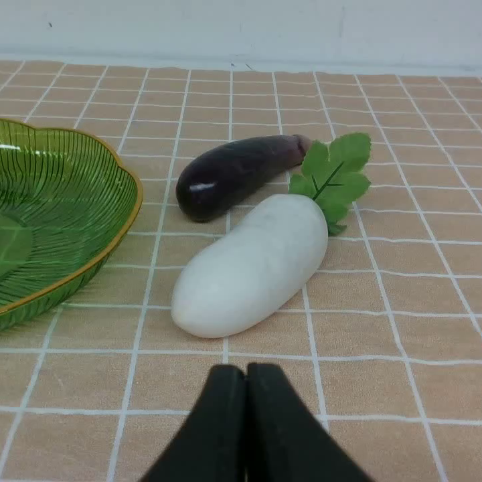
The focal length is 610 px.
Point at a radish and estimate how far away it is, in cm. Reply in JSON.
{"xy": [247, 273], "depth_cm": 31.5}
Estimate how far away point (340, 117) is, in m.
0.604
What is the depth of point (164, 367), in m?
0.318
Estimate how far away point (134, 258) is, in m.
0.398
